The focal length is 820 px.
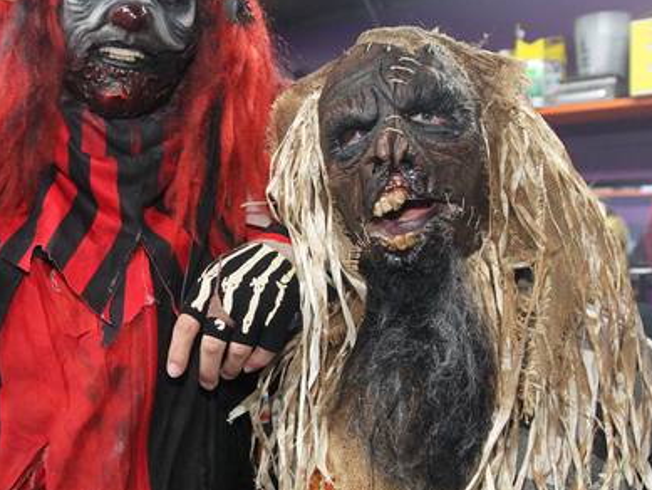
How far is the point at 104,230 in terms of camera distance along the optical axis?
1.14m

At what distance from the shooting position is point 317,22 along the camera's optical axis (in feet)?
14.3

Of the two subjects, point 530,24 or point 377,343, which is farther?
point 530,24

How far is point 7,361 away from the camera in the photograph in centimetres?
103

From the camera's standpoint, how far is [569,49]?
377 centimetres

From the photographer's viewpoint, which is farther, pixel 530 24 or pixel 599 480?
pixel 530 24

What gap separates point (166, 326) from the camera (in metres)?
1.13

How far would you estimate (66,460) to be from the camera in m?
1.01

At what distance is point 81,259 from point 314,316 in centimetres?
34

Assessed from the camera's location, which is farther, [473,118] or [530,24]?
[530,24]

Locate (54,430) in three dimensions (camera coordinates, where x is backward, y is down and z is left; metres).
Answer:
(-1.02, 0.24, 0.35)

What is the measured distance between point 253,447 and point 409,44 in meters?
0.63

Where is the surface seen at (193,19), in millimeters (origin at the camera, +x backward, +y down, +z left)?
(-1264, -349, 206)

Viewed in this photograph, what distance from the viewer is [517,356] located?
114 cm

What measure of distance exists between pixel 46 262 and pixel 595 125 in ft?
9.86

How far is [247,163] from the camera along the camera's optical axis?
1.29m

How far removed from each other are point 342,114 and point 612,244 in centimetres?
41

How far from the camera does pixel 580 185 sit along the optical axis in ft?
4.03

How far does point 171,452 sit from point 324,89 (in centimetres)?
57

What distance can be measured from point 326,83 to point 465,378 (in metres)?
0.48

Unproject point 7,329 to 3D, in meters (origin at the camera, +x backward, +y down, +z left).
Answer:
(-1.04, 0.11, 0.43)
